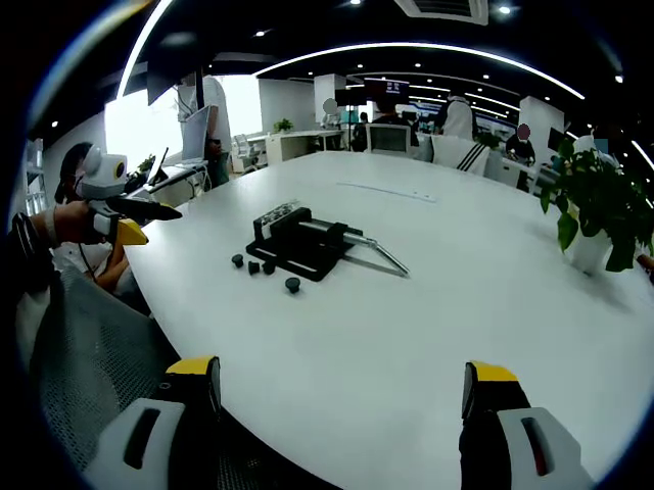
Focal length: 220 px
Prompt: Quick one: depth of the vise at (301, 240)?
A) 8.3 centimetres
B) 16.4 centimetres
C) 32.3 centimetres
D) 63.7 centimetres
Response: C

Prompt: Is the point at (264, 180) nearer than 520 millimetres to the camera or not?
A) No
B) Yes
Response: A

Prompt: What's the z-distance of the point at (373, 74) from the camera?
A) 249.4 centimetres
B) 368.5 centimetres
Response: B

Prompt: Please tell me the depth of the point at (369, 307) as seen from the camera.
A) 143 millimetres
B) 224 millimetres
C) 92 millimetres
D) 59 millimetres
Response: B

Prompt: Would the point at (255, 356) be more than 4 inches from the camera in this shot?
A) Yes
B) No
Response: A

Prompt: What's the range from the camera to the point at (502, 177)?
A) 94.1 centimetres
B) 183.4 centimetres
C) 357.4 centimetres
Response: A

